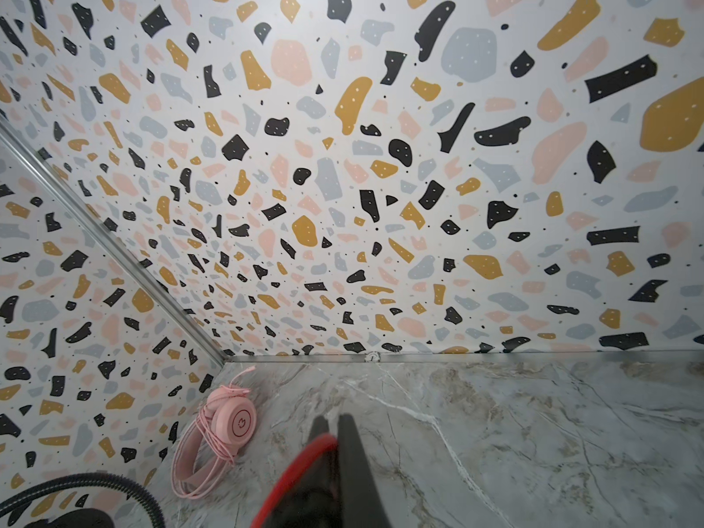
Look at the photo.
Input: What's the depth of point (255, 67) in this frame? [m]
Output: 0.425
Input: Estimate depth: point (43, 261). [m]
Output: 0.664
Input: what is distance of point (584, 449) to the camera
[m]
Output: 0.427
